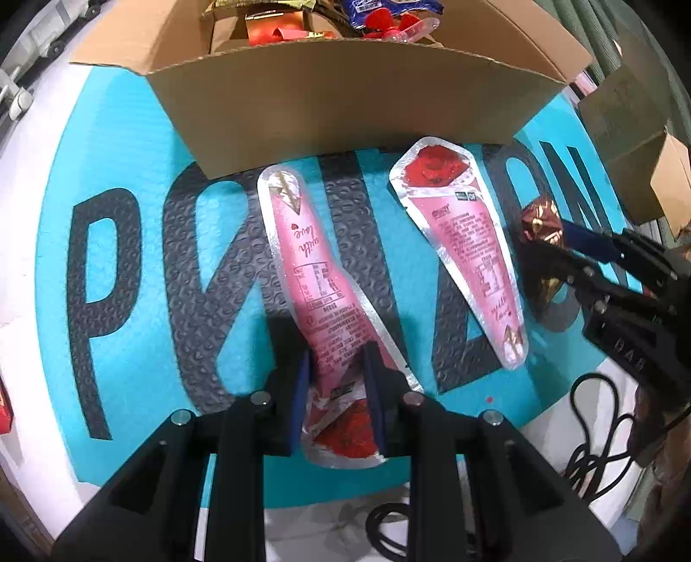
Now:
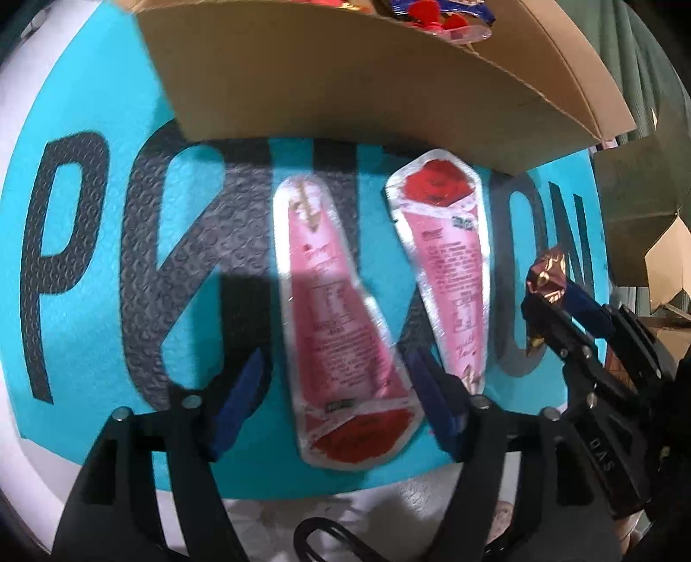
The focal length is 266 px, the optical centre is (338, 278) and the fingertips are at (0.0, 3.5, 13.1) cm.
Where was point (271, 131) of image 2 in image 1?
[278, 156]
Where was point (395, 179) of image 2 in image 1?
[395, 172]
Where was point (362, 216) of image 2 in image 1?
[376, 211]
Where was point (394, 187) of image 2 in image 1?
[397, 179]
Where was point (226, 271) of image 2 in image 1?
[266, 282]
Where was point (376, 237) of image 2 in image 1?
[392, 226]
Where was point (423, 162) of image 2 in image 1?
[416, 151]
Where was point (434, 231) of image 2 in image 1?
[441, 208]
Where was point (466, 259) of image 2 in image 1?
[478, 227]
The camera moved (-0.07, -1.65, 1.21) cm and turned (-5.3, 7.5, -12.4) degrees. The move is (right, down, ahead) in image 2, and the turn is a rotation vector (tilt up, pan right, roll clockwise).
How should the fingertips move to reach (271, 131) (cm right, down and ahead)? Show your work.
Same point in image 1: (278, 156)
Lens distortion: too large to triangulate
Depth ≈ 11.3 cm
Right of the camera ≈ -3.3 cm
Down from the camera ≈ -7.2 cm
From the fingertips = (right, down, depth) − fingertips = (-3.3, -7.2, 11.3) − (0.0, 3.5, 13.1) = (-3.3, -10.7, -1.8) cm
Between the fingers? no
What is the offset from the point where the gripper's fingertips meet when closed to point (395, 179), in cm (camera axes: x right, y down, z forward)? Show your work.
Same point in image 1: (395, 172)
Lens distortion: small
Corrected for the turn = (395, 172) rotated by (5.3, -7.5, 12.4) degrees = (385, 157)
Shift in y = 157 − 179 = -22 px
Pixels from centre = 157 − 278 = -121 px
Depth = (focal length × move down − pixels from centre × move ahead) / shift = (266 × (-1.65) − (-121) × 1.21) / (-22) = (-438.9 − (-146.41)) / (-22) = -292.49 / (-22) = 13.3 cm
Right of the camera ≈ 3.0 cm
Down from the camera ≈ -5.3 cm
From the fingertips = (right, down, depth) − fingertips = (3.0, -5.3, 13.3) − (0.0, 3.5, 13.1) = (3.0, -8.8, 0.2) cm
Between the fingers? no
